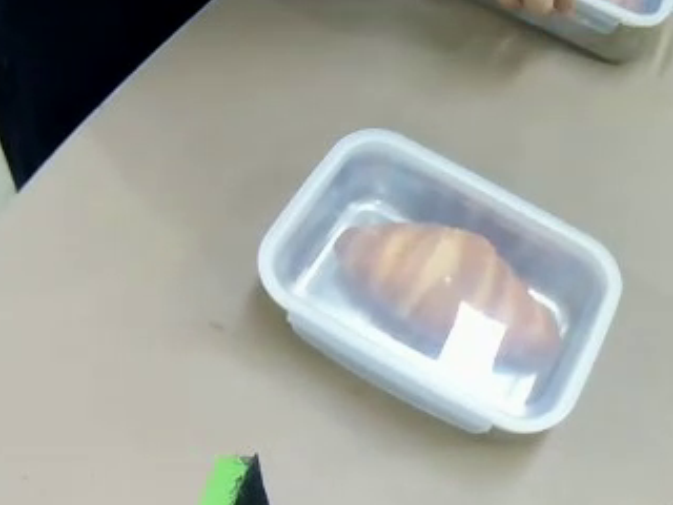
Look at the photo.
1. please estimate depth for the surface at (272, 182)
Answer in centimeters. A rough figure will do.
About 51cm
2. From this vantage point, how far off is the surface at (175, 221), in centimeters? A rough figure will do.
About 49cm
3. Q: distance between the surface at (175, 221) and the surface at (573, 43), in centimeters? A rough figure will do.
About 35cm
4. The surface at (573, 43) closer than 40cm to the lens? (yes/no)
No
5. Do you think the surface at (207, 459) or the surface at (120, 99) is closer to the camera?
The surface at (207, 459)
6. Tell me how far into the scene the surface at (488, 306) sits, measured from the camera. Answer in centimeters. A rough figure will do.
About 44cm
7. How far off is the surface at (72, 398) from whoever took this picture, in centimeters? A rough figure will do.
About 43cm
